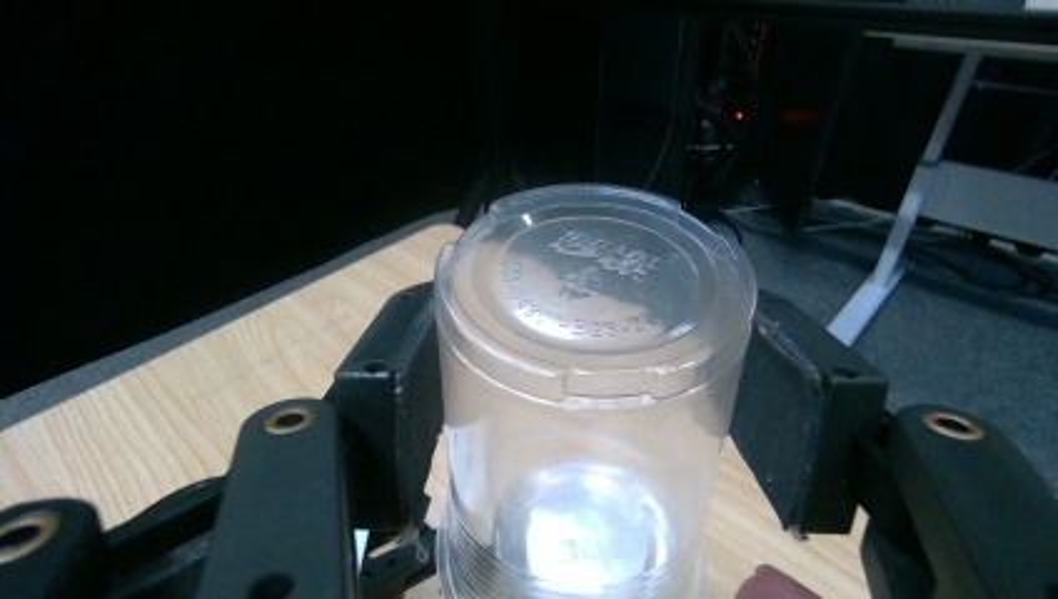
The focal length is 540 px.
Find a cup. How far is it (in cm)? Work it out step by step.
Pixel: (597, 293)
Opposite edges: (442, 391), (734, 391)
Size in pixels = 734 − 442 = 292 px
Actual size ≈ 4.6 cm
Distance from the camera = focal length × actual size ÷ size in pixels = 540 × 4.6 ÷ 292 = 8.5 cm
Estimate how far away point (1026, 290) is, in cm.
152.8
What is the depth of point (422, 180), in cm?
141.5
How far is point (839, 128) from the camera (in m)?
1.857
